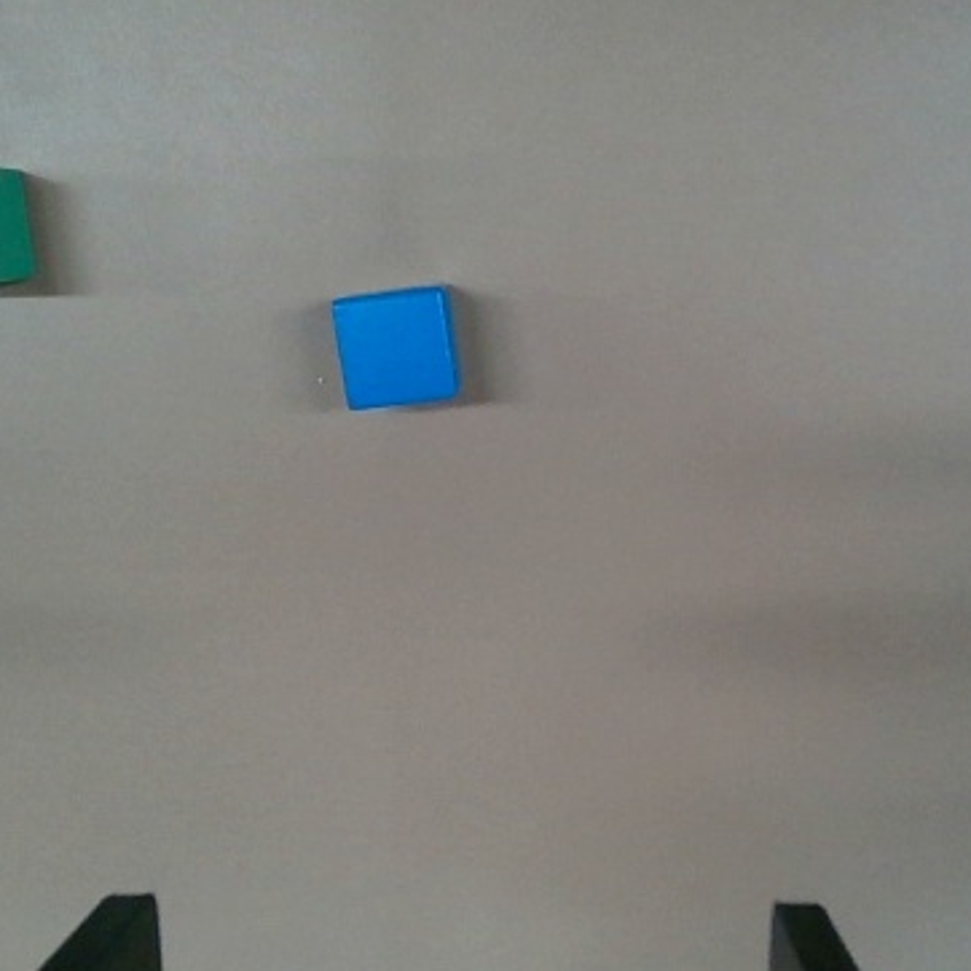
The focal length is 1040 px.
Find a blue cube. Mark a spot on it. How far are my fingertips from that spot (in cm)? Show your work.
Where the fingertips would meet: at (477, 926), depth ≈ 16.4 cm
Blue cube: at (398, 347), depth ≈ 46.3 cm
Forward = object depth − fingertip depth = 46.3 − 16.4 = 29.9 cm
Right of the fingertips ≈ -5.5 cm
Down from the fingertips ≈ -15.0 cm
Straight-line distance = √(forward² + right² + down²) = √(29.9² + (-5.5)² + (-15.0)²) = 33.9 cm
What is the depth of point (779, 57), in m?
0.472
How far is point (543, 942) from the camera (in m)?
0.611
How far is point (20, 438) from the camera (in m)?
0.521
